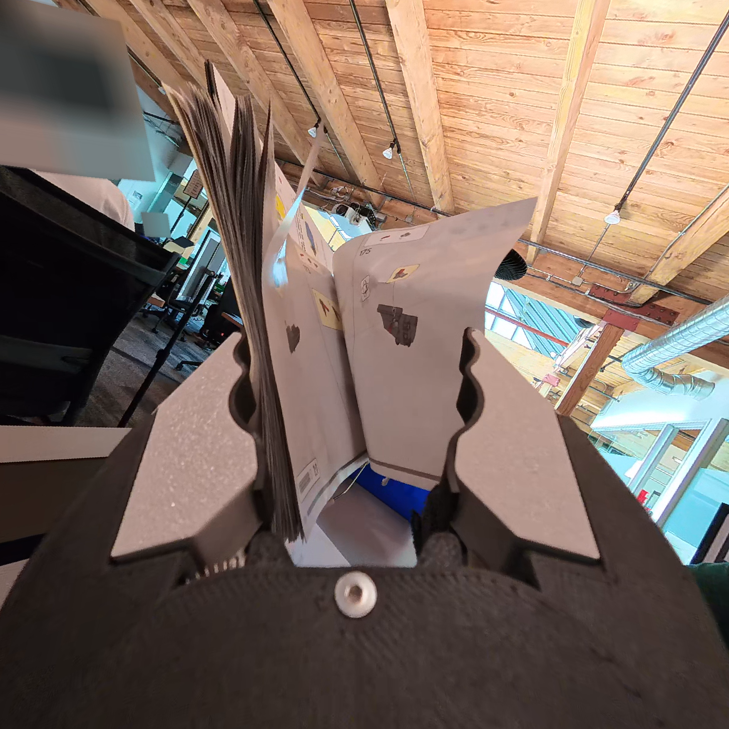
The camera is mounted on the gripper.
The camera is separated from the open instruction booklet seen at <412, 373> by 202 mm.
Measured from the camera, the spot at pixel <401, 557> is 583 mm away.
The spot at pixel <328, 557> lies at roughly 457 mm from the camera.
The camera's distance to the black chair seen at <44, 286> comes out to 780 mm.
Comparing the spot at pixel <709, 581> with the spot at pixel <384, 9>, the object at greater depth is the spot at pixel <384, 9>.
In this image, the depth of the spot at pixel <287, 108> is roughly 4536 mm.
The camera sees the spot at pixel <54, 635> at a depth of 48 mm.
